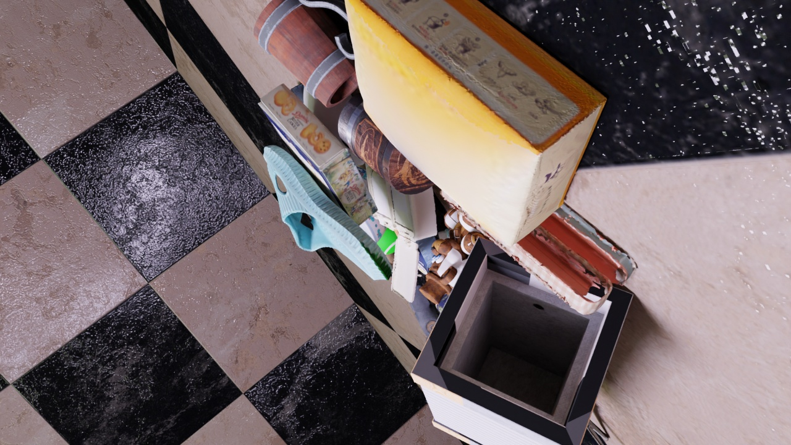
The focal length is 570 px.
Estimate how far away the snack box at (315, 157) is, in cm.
71.3
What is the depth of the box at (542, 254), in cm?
49.9
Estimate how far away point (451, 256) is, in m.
0.62
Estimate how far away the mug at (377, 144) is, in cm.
59.7
